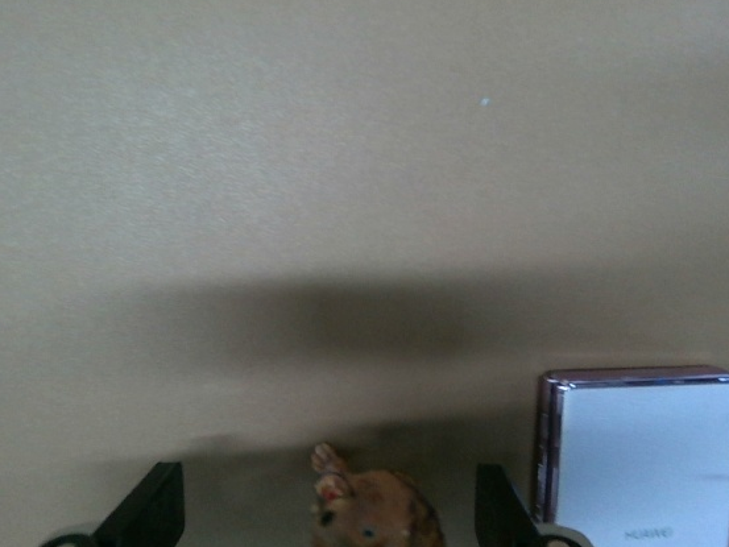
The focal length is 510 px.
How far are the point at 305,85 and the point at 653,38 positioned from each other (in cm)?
12.5

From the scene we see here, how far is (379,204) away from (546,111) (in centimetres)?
6.8

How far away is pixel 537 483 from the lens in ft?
0.625

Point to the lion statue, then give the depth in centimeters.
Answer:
[372,535], 14.1 centimeters

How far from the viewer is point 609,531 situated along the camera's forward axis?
18.9cm

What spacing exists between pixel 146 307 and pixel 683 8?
0.704 feet

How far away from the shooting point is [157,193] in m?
0.166

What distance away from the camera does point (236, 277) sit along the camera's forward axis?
0.171 meters

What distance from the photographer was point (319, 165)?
0.172m

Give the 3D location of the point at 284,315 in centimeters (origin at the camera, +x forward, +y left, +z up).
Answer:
(17.4, 2.8, -1.4)

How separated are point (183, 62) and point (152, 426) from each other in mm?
121

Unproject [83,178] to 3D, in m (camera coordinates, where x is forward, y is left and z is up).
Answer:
(0.162, 0.090, 0.030)

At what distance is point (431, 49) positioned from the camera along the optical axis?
17.3 centimetres

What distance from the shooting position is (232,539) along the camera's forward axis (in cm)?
17.9

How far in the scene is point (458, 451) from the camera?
18.7cm

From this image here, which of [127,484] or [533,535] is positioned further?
[127,484]

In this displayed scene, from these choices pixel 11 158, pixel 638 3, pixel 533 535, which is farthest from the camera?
pixel 638 3

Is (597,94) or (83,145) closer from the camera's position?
(83,145)
